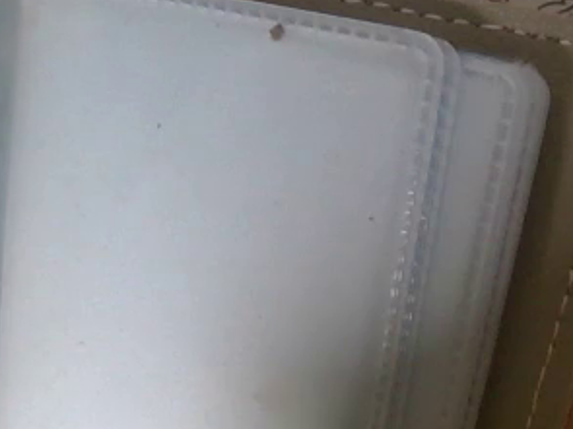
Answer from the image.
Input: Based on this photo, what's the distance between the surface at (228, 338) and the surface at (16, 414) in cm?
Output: About 3.7 cm apart.
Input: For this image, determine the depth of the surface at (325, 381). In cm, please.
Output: Roughly 8.6 cm.
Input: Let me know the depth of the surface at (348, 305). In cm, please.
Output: Close to 8.4 cm.
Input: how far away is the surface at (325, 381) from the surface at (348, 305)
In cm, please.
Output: Around 1.0 cm.
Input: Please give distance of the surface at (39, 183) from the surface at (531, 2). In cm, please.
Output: ~6.3 cm
